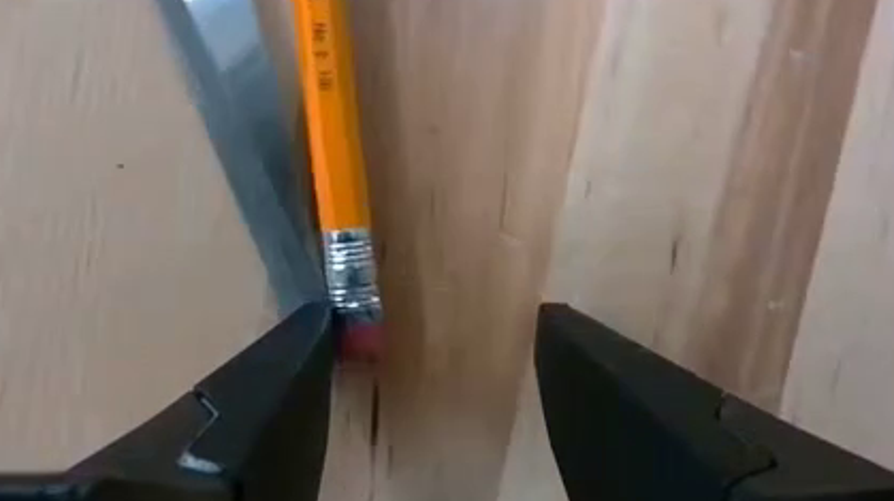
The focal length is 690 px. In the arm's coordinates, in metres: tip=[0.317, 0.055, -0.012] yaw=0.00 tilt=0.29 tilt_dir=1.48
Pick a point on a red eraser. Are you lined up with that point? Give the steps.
Red eraser: pixel (363, 333)
Going straight down, the gripper lands at: (442, 329)
Offset right in the image: about -0.013 m
Offset up in the image: about 0.002 m
Image right, in the arm's axes = (cos(yaw), sin(yaw)) = (cos(0.00), sin(0.00)) = (1.000, 0.000)
Image up, in the arm's axes = (-sin(yaw), cos(yaw)) = (0.000, 1.000)
Move = offset right * image right + offset up * image up = -0.013 * (1.000, 0.000) + 0.002 * (0.000, 1.000) = (-0.013, 0.002) m
Target = tip + move = (0.317, 0.055) + (-0.013, 0.002) = (0.304, 0.057) m
Length of the move = sqrt((-0.013)^2 + 0.002^2) = 0.013 m
Lined up (within 0.02 m)? 0.013 < 0.02, so yes
